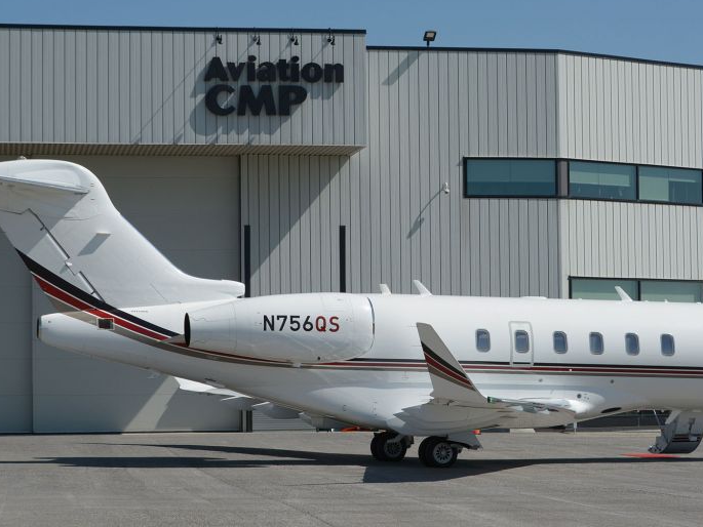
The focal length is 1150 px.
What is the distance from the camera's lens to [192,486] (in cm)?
1697

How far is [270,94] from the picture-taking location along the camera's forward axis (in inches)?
1216

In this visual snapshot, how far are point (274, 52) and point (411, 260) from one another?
6950 millimetres

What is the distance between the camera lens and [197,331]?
2014 cm

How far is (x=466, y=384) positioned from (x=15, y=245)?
8277 millimetres

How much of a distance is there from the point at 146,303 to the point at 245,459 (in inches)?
157

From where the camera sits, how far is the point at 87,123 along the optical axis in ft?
100

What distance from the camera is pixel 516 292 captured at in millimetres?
32944

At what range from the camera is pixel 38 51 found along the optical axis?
30396 millimetres

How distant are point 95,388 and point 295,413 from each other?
1019 centimetres

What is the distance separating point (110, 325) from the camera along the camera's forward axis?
20.3m

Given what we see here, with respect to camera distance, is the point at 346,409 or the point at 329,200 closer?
the point at 346,409

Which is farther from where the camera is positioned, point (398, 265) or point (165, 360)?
point (398, 265)

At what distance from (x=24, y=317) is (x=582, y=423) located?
16.9 metres

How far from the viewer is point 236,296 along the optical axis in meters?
21.5

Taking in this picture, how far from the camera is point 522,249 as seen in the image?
3295 cm

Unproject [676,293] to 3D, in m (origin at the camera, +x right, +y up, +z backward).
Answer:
(10.02, -0.94, -34.80)

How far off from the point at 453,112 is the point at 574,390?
12946mm

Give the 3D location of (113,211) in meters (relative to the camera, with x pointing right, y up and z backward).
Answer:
(-4.32, 0.94, -21.12)

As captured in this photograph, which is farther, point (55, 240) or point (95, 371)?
point (95, 371)

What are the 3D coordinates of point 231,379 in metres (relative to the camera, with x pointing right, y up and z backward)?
(-2.16, -2.10, -20.84)
